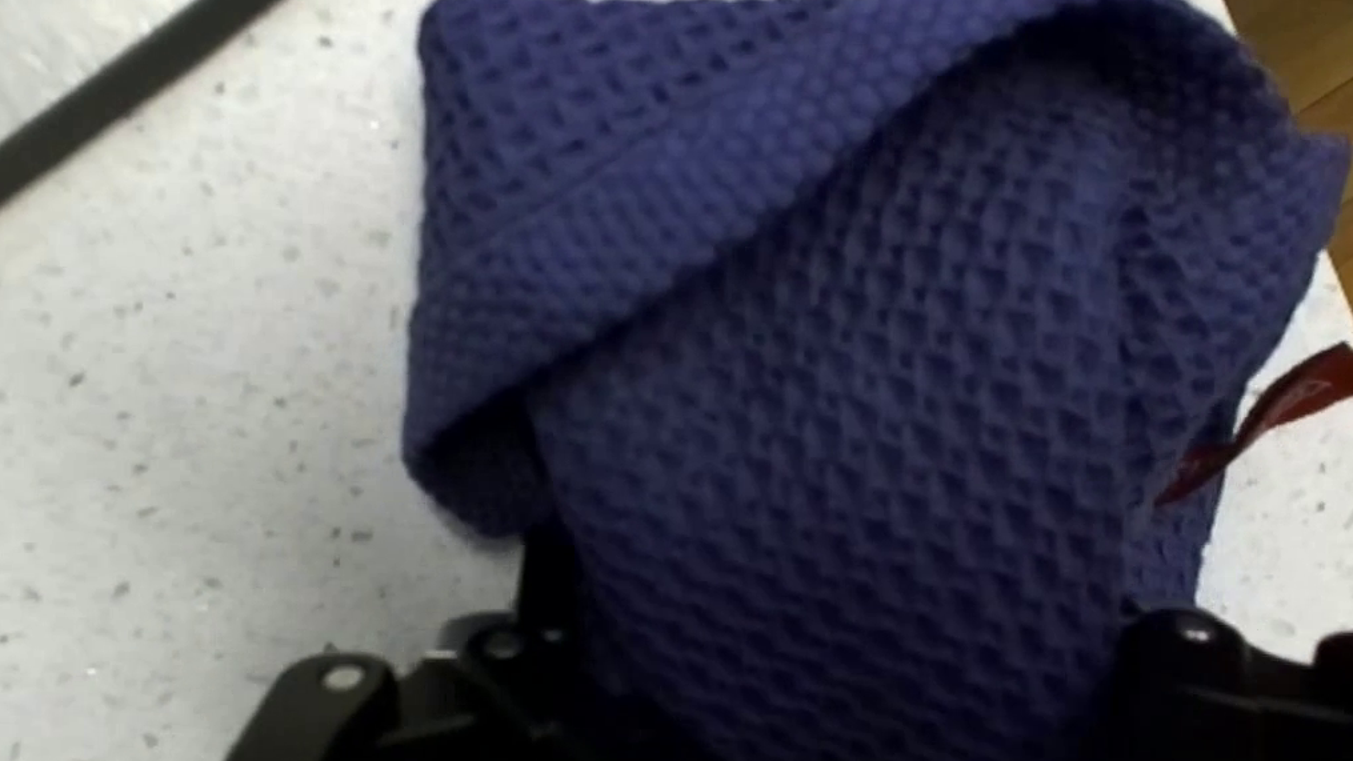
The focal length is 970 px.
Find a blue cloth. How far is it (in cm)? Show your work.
Pixel: (871, 245)
Opposite edges: (409, 381), (1245, 381)
Apparent span = 1245 - 409 = 836 px
True span ≈ 11.2 cm
Distance = focal length · true span / apparent span = 970 · 11.2 / 836 = 13.0 cm
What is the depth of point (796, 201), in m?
0.12
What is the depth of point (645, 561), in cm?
12.6
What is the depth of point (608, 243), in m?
0.12
